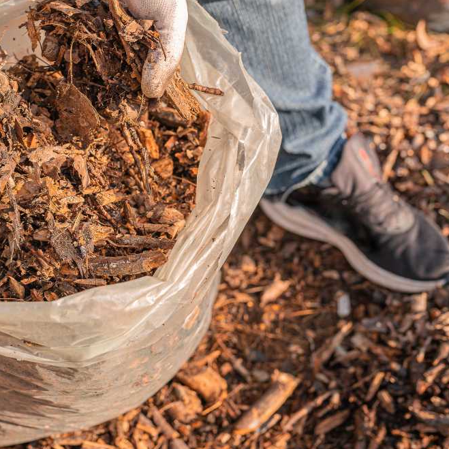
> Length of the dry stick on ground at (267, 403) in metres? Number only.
0.10
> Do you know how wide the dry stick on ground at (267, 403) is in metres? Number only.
0.03
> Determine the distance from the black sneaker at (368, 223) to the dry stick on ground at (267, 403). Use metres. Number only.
0.29
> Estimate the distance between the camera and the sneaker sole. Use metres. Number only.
1.22
